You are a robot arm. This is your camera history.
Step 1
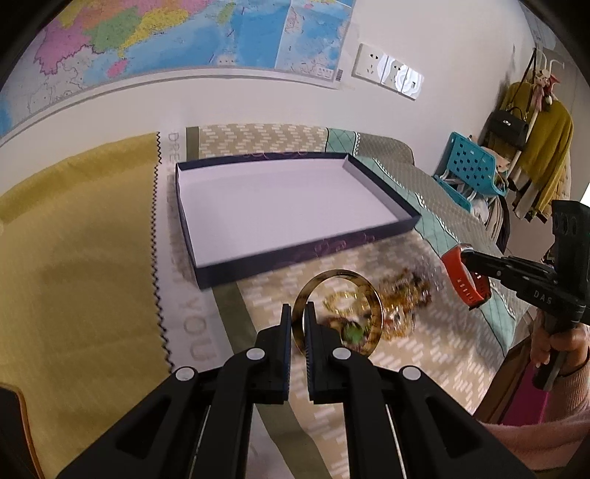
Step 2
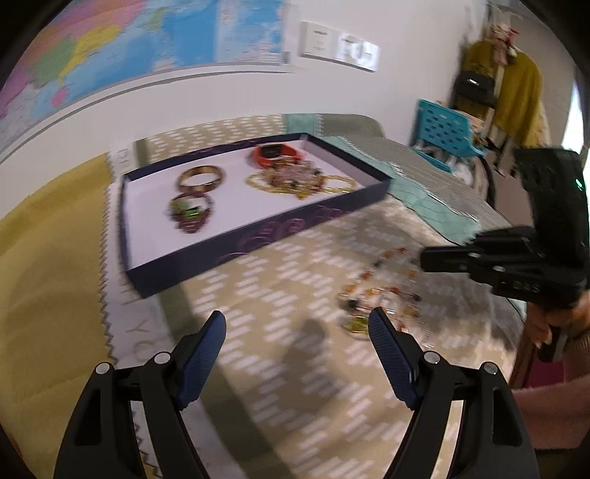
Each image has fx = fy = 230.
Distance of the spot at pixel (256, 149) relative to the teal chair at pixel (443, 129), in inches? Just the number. 30.1
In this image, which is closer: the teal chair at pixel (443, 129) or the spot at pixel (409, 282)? spot at pixel (409, 282)
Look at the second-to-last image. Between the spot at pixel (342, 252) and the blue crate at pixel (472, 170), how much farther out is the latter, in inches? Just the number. 15.3
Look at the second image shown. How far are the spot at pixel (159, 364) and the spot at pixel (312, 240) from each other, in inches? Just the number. 6.5
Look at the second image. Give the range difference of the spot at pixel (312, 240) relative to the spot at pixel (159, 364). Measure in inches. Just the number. 5.5
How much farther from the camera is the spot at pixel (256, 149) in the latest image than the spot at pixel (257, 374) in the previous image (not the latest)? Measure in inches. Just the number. 9.1
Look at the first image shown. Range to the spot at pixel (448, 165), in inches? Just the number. 28.7
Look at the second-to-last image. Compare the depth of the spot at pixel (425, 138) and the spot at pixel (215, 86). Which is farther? spot at pixel (425, 138)
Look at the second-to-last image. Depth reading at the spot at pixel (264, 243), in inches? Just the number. 9.1
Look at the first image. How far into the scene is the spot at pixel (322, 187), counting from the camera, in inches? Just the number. 13.0
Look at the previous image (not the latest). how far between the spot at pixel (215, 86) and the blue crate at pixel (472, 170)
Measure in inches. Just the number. 35.4
